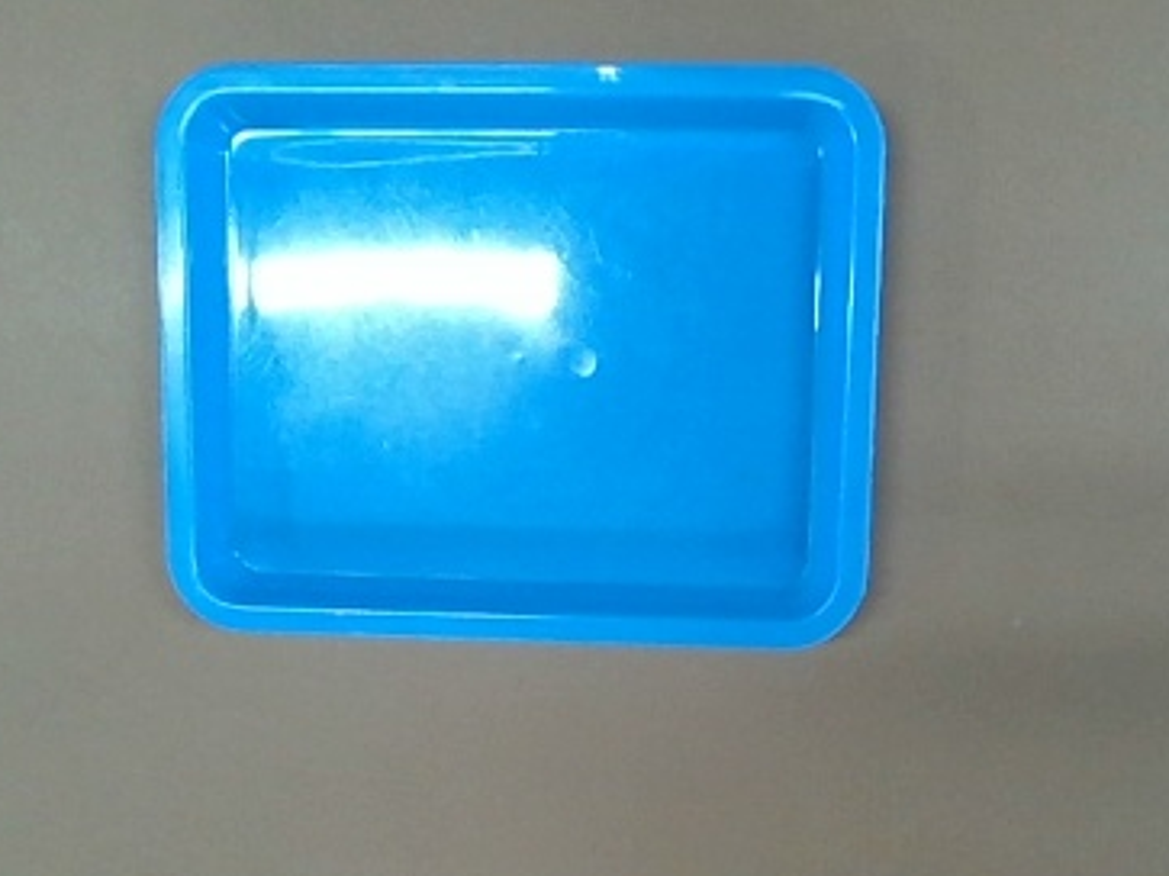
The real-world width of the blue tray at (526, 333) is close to 0.331 m.
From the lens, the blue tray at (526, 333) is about 0.601 m away.
